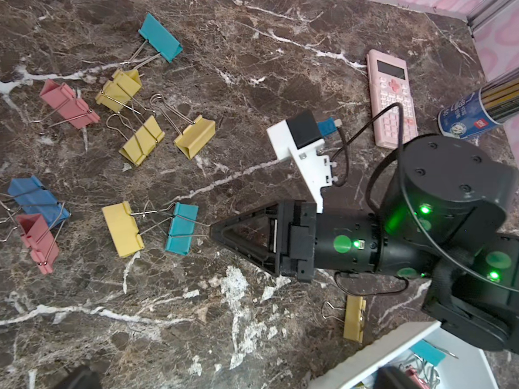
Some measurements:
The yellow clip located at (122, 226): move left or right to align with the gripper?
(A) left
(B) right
B
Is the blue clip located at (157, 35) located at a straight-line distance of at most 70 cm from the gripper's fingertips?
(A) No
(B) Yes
B
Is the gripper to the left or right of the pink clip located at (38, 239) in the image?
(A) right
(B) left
A
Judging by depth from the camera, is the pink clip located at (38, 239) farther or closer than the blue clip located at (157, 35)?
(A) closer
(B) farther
A
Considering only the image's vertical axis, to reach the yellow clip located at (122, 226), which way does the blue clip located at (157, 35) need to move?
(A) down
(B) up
A
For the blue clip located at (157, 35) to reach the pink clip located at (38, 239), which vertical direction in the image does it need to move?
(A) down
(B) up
A
